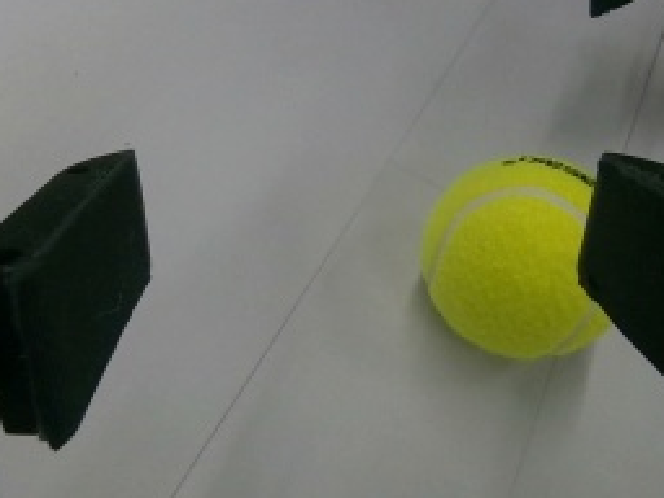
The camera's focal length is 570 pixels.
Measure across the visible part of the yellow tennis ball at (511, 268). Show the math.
Physical span ≈ 6.4 cm
Opposite edges: (499, 159), (521, 360)
Span in the image = √((521 − 499)² + (360 − 159)²) = 202 px
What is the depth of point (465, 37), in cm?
29.8
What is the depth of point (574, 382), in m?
0.207
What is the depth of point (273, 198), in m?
0.226
